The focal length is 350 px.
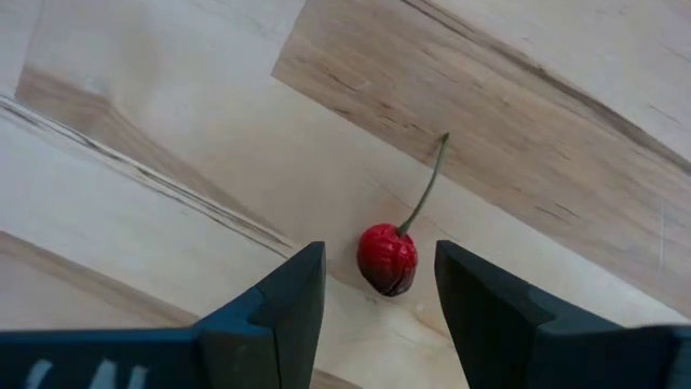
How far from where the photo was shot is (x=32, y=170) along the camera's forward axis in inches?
4.23

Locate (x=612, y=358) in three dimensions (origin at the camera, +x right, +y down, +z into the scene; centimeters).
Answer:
(3.2, 2.0, 4.3)

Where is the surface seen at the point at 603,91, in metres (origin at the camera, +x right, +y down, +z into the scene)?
(0.077, -0.032, 0.106)

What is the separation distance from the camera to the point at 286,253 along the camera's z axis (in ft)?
0.389

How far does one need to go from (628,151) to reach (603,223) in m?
0.025

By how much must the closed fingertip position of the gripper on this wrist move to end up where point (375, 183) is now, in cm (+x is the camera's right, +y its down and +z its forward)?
(-0.2, -2.3, 0.3)

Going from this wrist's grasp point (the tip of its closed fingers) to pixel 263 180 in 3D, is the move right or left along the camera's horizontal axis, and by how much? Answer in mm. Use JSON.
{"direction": "left", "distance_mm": 38}

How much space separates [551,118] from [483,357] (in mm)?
75

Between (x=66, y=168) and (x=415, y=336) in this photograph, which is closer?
(x=66, y=168)

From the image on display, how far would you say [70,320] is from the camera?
4.88 inches

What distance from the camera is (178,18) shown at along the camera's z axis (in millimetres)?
96

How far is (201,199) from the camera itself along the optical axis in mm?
112

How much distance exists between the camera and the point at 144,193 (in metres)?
0.111

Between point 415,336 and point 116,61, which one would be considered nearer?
point 116,61

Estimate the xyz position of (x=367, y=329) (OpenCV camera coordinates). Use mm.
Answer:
(7, 49, 129)

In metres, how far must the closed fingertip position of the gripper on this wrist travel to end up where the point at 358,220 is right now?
0.014

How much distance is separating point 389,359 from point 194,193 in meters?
0.093

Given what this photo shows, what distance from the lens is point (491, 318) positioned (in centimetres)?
7.1

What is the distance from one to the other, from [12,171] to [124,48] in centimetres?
5.4

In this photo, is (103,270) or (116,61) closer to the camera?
(116,61)

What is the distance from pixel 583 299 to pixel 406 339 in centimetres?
6.7

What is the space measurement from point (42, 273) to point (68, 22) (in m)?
0.083

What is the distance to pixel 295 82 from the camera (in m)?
0.102

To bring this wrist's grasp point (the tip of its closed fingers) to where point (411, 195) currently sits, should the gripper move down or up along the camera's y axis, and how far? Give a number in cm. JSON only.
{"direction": "up", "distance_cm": 1.9}

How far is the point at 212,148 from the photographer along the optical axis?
0.107 m
